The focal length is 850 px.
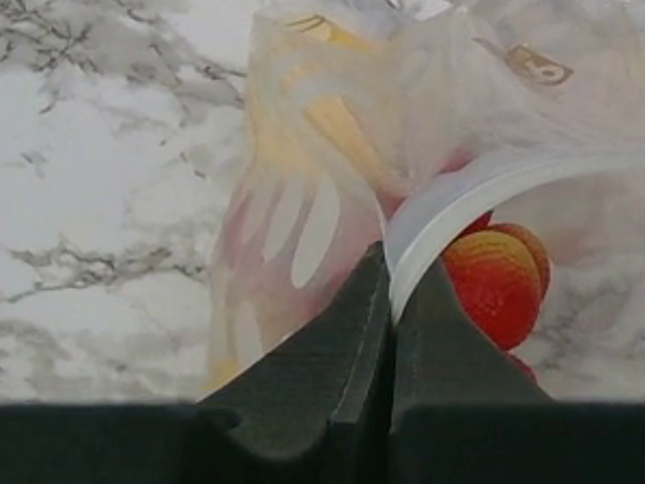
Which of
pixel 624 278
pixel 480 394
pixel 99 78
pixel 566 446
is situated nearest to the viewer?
pixel 566 446

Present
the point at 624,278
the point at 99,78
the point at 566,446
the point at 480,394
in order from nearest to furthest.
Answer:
the point at 566,446
the point at 480,394
the point at 624,278
the point at 99,78

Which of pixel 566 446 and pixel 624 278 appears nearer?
pixel 566 446

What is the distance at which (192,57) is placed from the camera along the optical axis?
447 mm

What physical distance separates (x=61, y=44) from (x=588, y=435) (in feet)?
1.539

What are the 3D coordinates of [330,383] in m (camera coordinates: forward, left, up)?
(0.087, -0.001, -0.014)

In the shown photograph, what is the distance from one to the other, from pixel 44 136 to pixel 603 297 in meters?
0.298

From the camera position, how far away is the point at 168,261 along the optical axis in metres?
0.442

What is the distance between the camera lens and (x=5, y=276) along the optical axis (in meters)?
0.459

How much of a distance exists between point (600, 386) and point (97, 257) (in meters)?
0.258

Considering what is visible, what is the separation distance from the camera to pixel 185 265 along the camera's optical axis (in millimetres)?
440

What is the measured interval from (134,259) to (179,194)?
0.129 ft

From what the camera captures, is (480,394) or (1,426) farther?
(480,394)

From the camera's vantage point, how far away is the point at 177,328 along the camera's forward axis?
43.9 cm

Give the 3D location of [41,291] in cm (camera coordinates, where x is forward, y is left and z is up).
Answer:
(45.5, 14.0, -2.4)

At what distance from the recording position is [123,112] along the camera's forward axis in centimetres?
45.3

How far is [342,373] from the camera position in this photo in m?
0.090

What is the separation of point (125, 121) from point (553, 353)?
0.813ft

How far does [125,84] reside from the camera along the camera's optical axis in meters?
0.454

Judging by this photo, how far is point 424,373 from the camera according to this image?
8.9 centimetres

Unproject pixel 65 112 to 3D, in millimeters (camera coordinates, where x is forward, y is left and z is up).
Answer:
(459, 133, 69)

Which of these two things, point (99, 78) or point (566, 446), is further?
point (99, 78)
